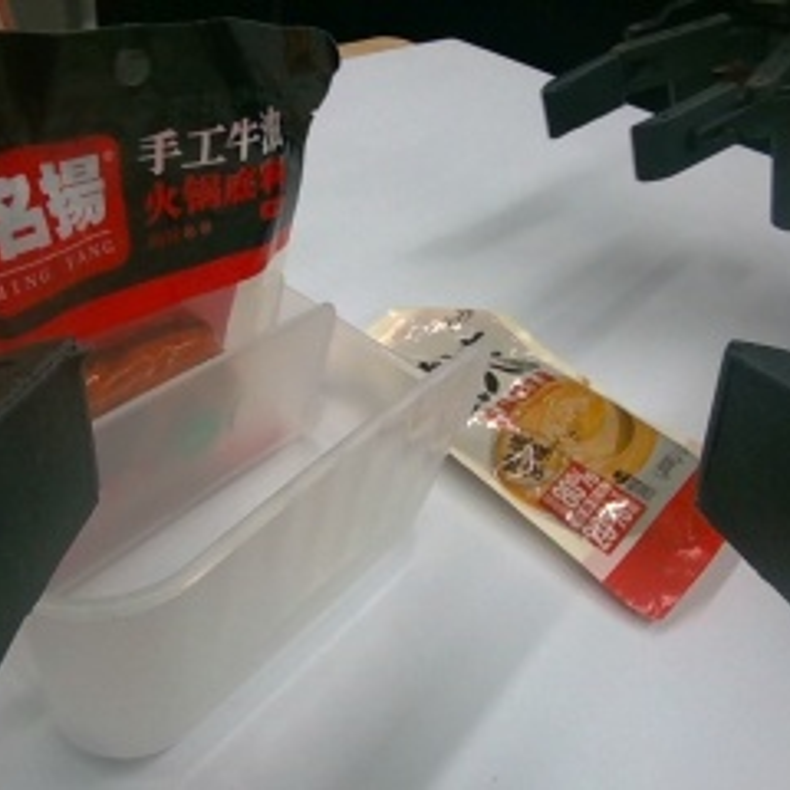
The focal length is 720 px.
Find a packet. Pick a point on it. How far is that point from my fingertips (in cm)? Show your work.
Where the fingertips would meet: pixel (417, 435), depth ≈ 11.2 cm
Packet: pixel (577, 462), depth ≈ 25.8 cm
Ahead = object depth − fingertip depth = 25.8 − 11.2 = 14.6 cm
Right of the fingertips ≈ 7.2 cm
Down from the fingertips ≈ 1.8 cm
Total distance = √(ahead² + right² + down²) = √(14.6² + 7.2² + 1.8²) = 16.4 cm
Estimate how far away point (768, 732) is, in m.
0.208
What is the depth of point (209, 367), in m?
0.201
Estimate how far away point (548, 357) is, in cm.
32.3
